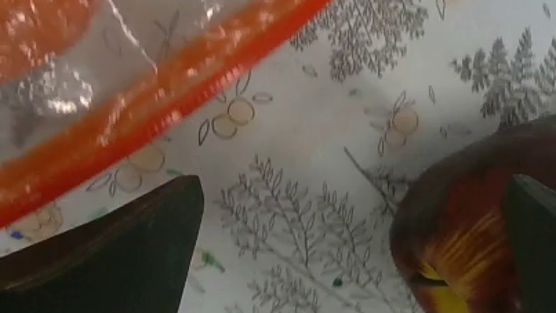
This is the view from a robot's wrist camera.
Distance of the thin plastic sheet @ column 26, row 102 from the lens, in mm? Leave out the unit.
179
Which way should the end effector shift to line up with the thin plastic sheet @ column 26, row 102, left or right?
left
